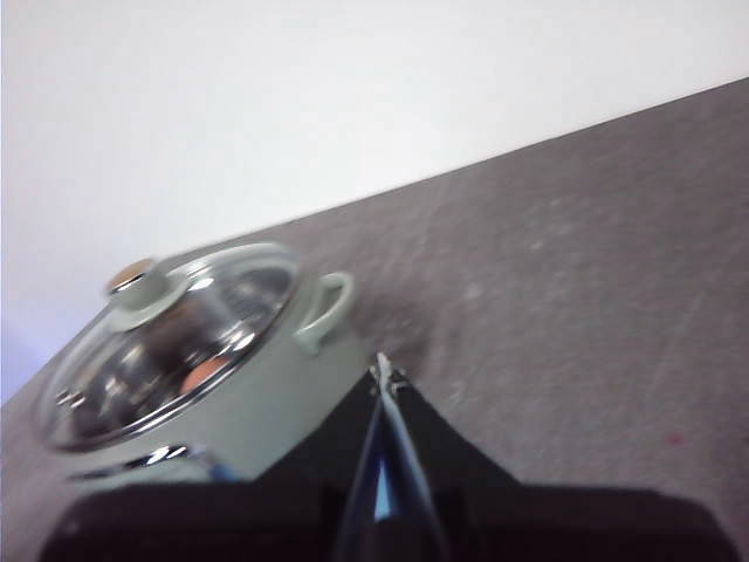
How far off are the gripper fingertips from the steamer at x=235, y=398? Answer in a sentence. From the end effector fingertips to the steamer at x=235, y=398 it is 23.1 centimeters.
